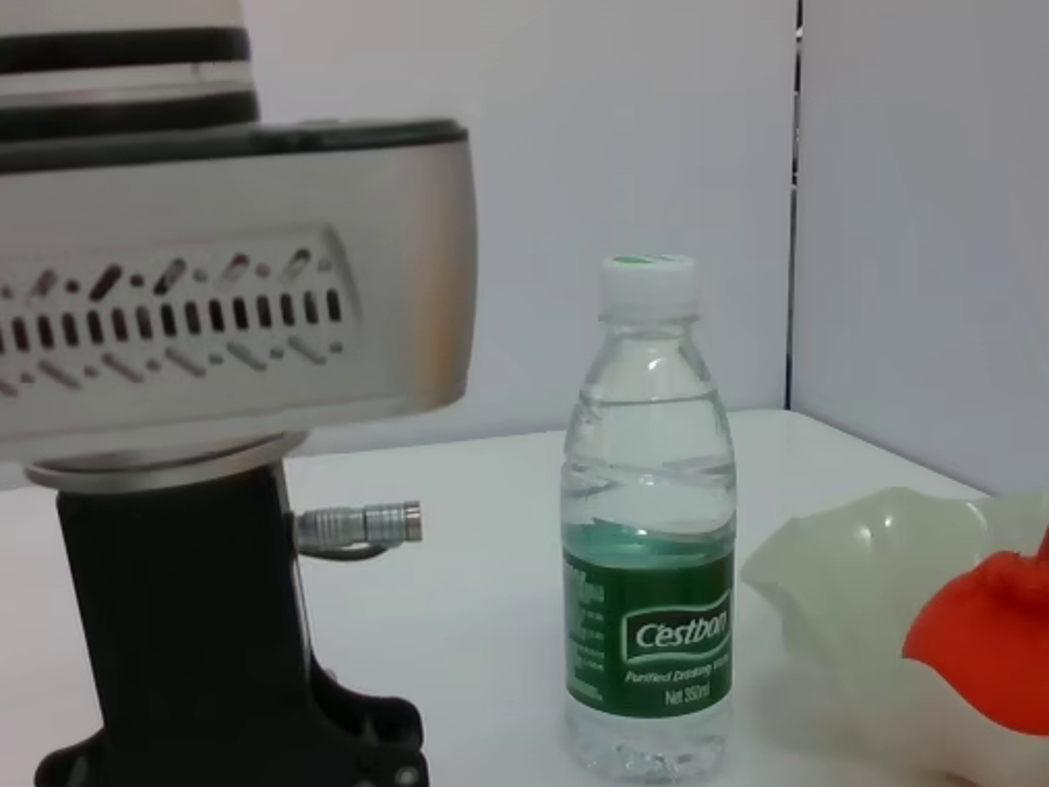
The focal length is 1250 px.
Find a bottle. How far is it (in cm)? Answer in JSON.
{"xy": [650, 464], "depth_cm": 39.9}
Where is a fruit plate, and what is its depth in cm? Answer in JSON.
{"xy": [849, 574], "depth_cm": 53.0}
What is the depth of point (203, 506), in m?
0.24
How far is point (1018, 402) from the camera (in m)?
0.71
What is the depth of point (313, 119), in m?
0.78
